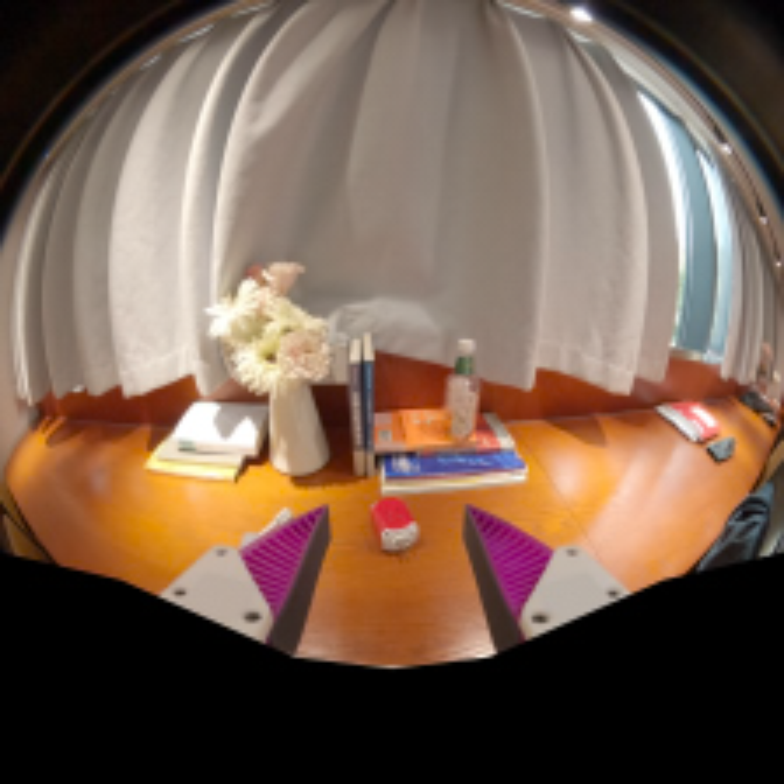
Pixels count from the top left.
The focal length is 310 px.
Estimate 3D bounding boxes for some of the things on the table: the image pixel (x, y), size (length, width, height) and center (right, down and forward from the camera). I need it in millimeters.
red and white object: [397, 530], [81, 57, 53], [-1, 210, 437] mm

